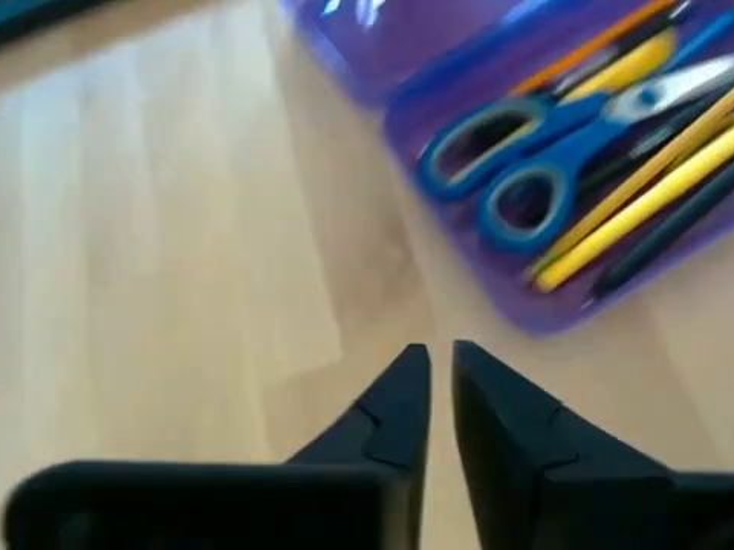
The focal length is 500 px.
The depth of the surface at (x=305, y=312) is twenty-six centimetres.
In this image, the depth of the surface at (x=566, y=243) is roughly twenty-three centimetres.
The 3D distance between the surface at (x=555, y=518) and the surface at (x=305, y=312) comes to twenty-two centimetres.
